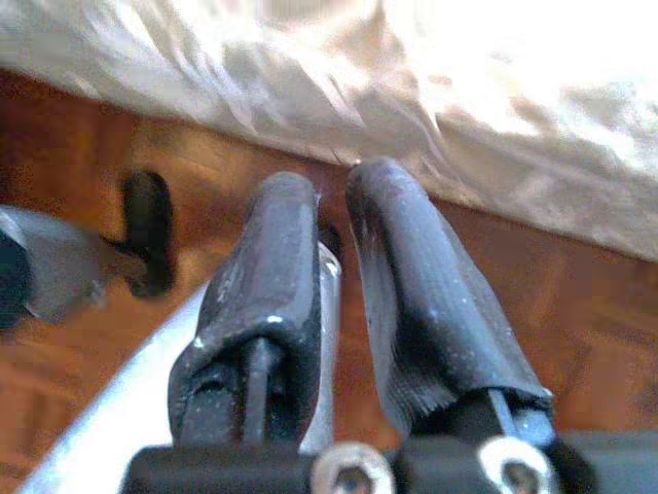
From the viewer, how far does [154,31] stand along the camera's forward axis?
257 millimetres

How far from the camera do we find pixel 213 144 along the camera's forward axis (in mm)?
651

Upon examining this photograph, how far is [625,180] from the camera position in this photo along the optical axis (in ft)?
1.002

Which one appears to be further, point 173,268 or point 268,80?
point 173,268

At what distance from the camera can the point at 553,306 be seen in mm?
664

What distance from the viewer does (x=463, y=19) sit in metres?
0.221

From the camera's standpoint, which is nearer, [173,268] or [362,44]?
[362,44]

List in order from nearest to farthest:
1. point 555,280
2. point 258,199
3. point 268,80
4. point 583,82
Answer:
point 258,199 → point 583,82 → point 268,80 → point 555,280

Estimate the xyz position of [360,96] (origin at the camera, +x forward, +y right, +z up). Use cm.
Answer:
(27.4, 2.4, 9.9)

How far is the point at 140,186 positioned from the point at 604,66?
62.5cm

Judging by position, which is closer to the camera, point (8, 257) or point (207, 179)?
point (8, 257)

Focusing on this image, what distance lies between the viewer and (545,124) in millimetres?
263

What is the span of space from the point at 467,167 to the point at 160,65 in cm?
24.9

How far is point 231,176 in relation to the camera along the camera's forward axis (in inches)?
25.82

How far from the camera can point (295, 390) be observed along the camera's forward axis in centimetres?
6.5

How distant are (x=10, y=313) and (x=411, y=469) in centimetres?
39.4

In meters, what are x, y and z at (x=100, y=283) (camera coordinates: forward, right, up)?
(0.476, -0.261, -0.046)

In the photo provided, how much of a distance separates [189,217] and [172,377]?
642 mm

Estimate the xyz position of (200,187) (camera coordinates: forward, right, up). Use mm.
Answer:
(665, -200, 91)

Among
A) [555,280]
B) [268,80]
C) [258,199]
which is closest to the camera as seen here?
[258,199]

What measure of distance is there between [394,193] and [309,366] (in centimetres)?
3.4

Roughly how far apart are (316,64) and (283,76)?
1.05 inches

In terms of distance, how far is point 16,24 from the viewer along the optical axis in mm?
292
